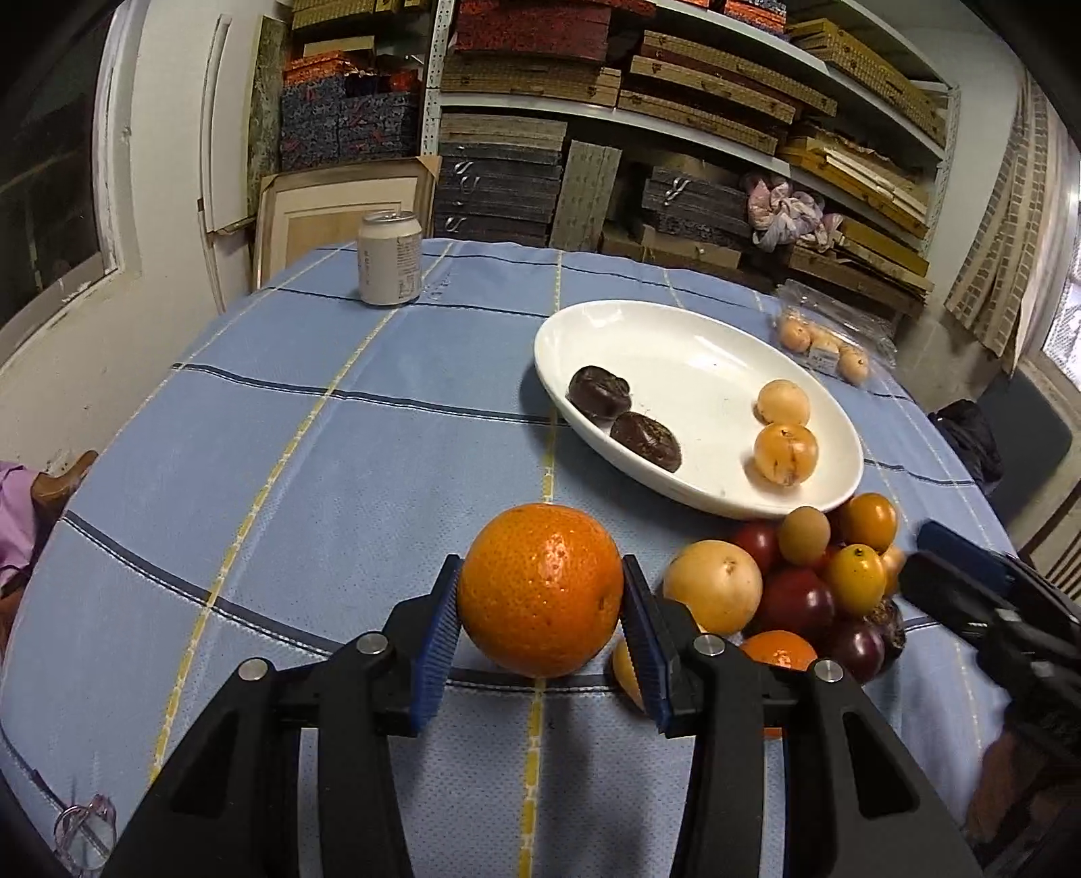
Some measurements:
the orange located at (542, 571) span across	4.2 cm.
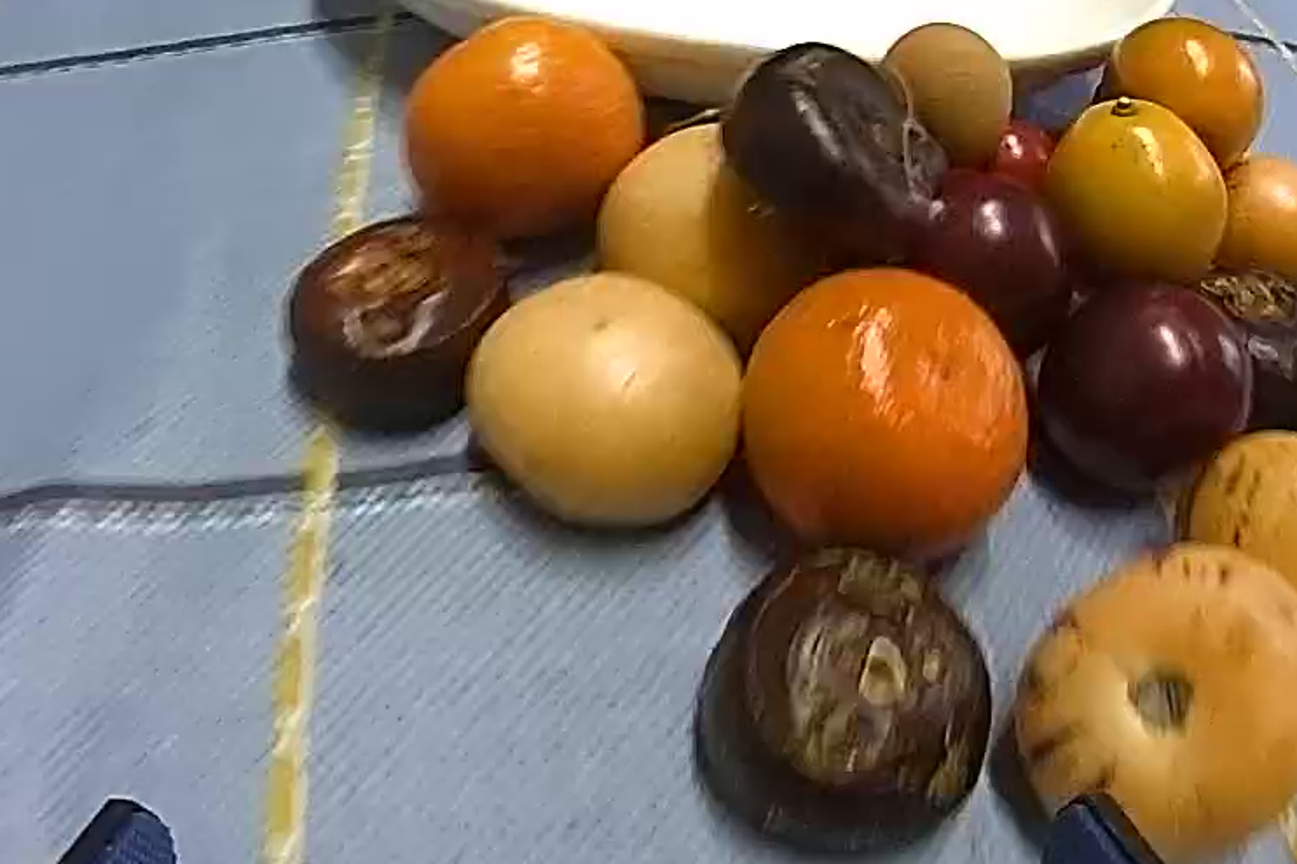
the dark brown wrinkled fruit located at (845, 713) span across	4.1 cm.
